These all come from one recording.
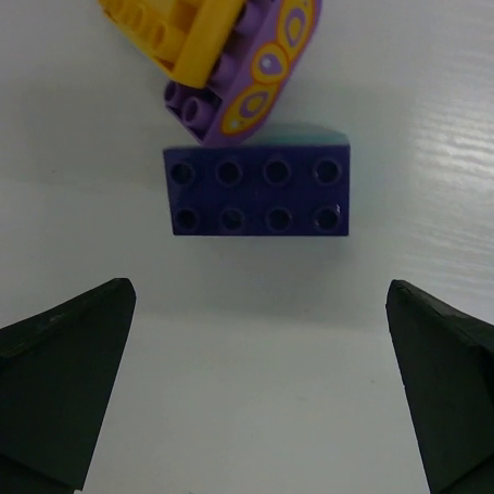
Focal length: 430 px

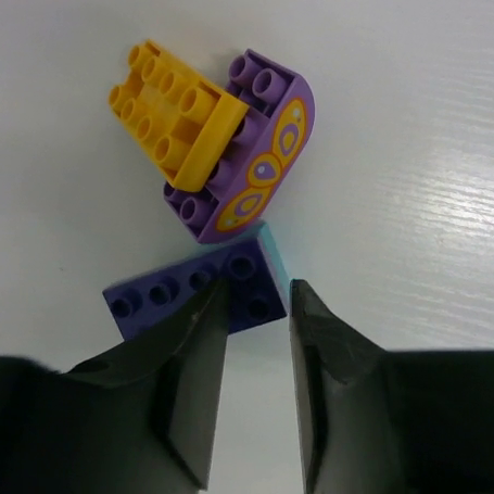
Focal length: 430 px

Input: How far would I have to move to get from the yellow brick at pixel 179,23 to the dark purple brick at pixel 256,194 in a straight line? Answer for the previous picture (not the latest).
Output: I get 57 millimeters.
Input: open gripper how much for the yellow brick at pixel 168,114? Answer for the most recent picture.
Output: 30 millimeters wide.
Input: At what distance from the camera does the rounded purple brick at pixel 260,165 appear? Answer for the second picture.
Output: The depth is 141 millimeters.
